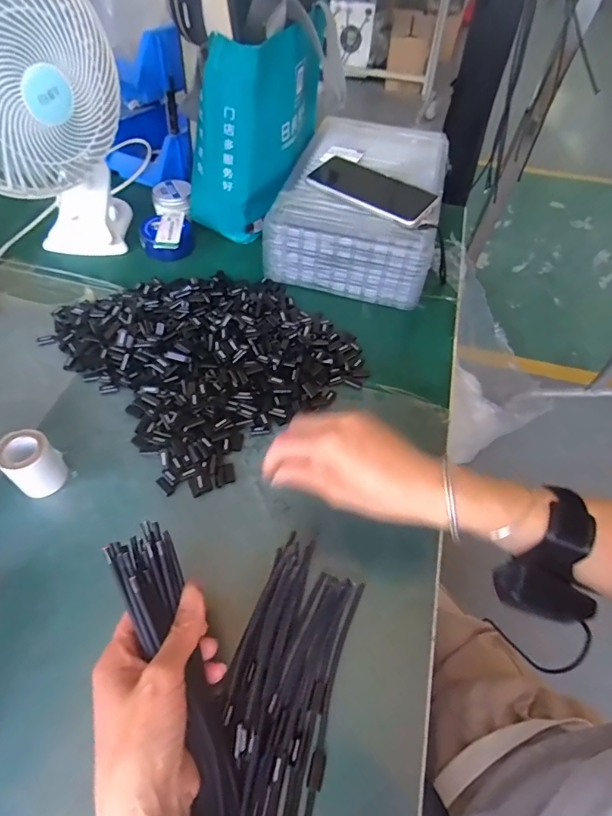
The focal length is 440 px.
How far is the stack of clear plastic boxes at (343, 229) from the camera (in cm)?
64.9
